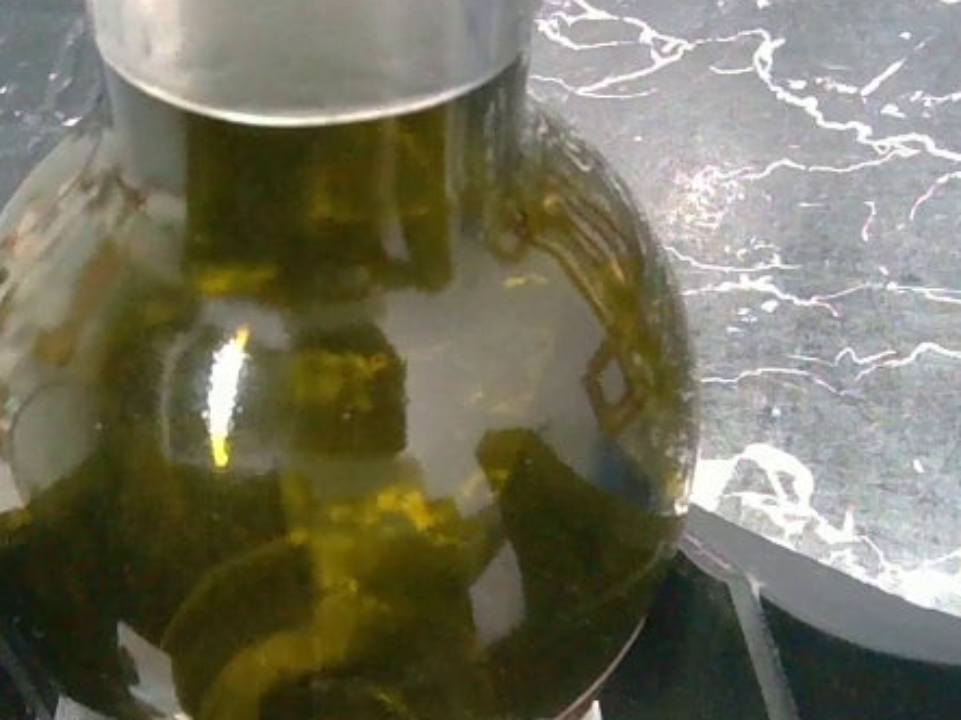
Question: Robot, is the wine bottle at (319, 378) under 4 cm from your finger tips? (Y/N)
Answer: N

